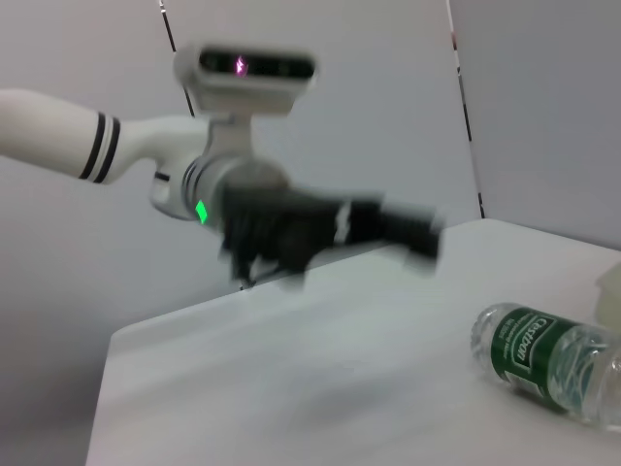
Prompt: Which one is more distant from the lens: the bottle at pixel (543, 364) or the surface at (223, 373)?
Response: the surface at (223, 373)

Prompt: Give the depth of the surface at (20, 272) relative to the camera. No need to be exact.
Response: 78 cm

Prompt: Which is closest to the camera between the surface at (124, 269) and the surface at (415, 324)?
Response: the surface at (415, 324)

Prompt: what is distance of the surface at (52, 360) to the camera
No need to be exact.
Response: 82 cm

